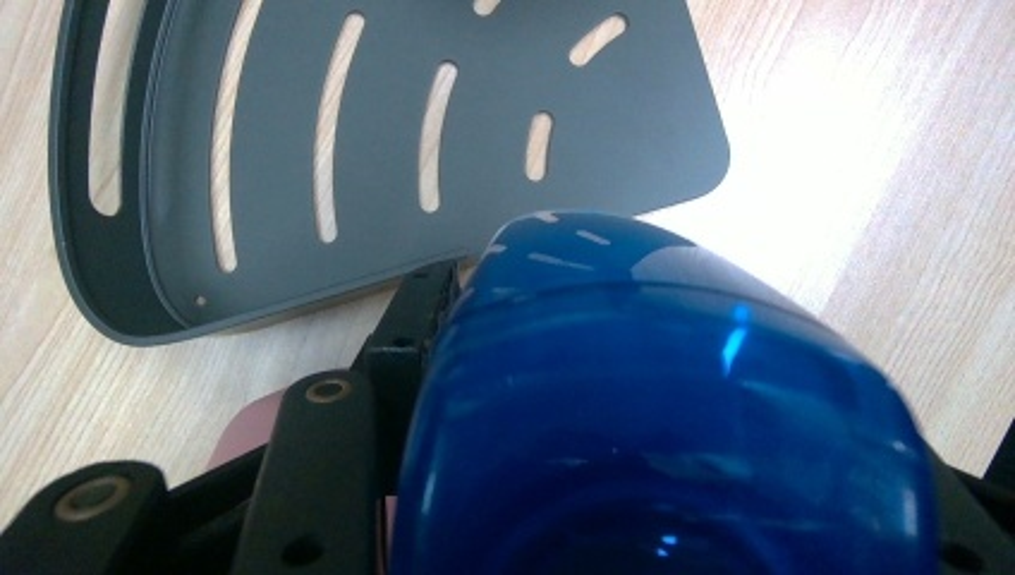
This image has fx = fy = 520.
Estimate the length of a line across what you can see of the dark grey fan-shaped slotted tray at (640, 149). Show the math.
Physical size: about 22.4 cm
Edge pixels: (51, 172), (724, 172)
Size in the image = 724 - 51 = 673 px
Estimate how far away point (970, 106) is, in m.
0.188
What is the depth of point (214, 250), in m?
0.199
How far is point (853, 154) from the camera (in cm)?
19.0
